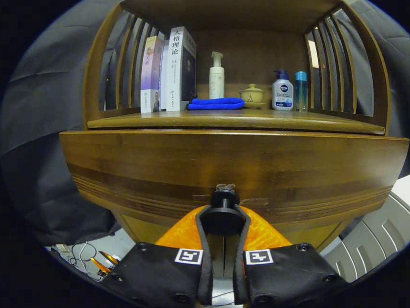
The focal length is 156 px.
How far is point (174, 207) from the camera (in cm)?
15.8
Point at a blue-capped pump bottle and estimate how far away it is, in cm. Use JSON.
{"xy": [282, 92], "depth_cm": 39.3}
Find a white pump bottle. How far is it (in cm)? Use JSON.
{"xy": [216, 77], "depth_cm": 38.5}
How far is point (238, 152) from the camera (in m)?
0.131
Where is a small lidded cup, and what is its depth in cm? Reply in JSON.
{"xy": [251, 96], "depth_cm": 40.5}
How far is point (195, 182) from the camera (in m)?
0.144
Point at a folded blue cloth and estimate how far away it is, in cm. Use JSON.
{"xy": [215, 103], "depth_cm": 35.6}
